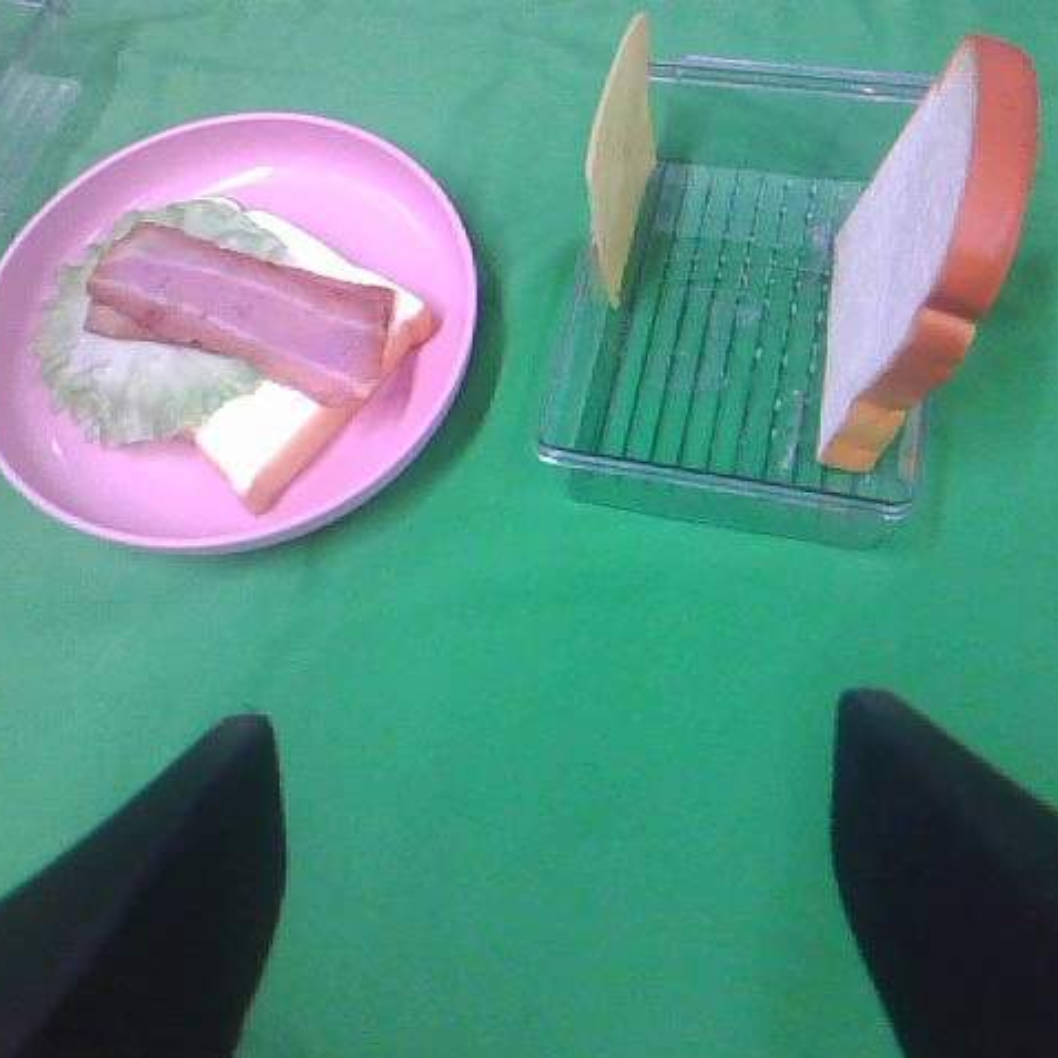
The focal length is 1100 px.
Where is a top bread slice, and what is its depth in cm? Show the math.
Position in the image: (926, 245)
Opposite edges: (818, 448), (1027, 59)
Apparent span = √((1027 − 818)² + (448 − 59)²) = 442 px
True span ≈ 14.4 cm
Depth = focal length × true span ÷ apparent span = 1100 × 14.4 ÷ 442 = 35.8 cm
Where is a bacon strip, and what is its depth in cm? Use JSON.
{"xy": [171, 287], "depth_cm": 45.2}
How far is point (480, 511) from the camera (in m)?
0.428
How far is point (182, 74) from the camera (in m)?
0.547
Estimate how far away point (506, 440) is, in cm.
44.1
